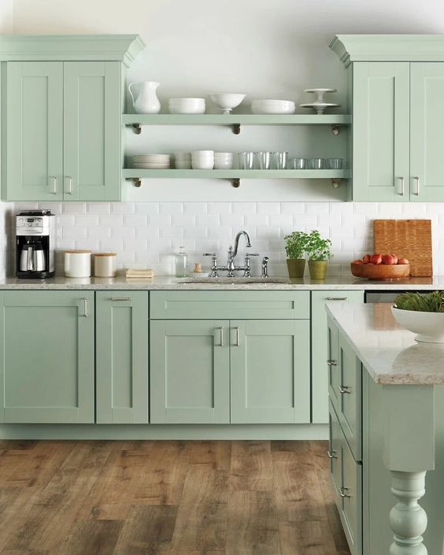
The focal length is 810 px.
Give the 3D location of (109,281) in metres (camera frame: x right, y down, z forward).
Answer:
(-0.71, 0.02, 5.09)

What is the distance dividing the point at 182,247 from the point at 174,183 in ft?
1.46

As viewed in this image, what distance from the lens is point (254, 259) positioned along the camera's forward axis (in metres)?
5.52

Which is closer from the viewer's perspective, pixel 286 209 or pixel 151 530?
pixel 151 530

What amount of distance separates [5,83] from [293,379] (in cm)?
259

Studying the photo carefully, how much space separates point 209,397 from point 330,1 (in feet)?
9.03

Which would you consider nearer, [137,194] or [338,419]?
[338,419]

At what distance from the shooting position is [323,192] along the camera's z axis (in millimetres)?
5488

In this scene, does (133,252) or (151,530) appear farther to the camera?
(133,252)

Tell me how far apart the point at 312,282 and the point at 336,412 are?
1.61m

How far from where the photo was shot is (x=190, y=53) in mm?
5449

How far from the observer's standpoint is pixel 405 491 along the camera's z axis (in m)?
2.41

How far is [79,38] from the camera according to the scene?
5.00 meters

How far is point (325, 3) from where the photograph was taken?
543 centimetres

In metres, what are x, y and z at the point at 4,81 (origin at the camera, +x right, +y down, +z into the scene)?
(-1.37, -1.24, 5.09)

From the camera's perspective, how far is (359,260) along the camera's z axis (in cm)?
533

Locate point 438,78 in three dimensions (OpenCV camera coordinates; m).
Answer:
(1.35, -1.25, 5.07)

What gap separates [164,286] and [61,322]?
26.2 inches

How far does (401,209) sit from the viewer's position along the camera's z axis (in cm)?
552

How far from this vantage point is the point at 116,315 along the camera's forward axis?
4.90 m

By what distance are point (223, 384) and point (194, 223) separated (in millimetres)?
1208

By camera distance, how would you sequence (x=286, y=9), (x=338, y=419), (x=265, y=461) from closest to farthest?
(x=338, y=419), (x=265, y=461), (x=286, y=9)

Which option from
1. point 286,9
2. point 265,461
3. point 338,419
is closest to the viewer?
point 338,419
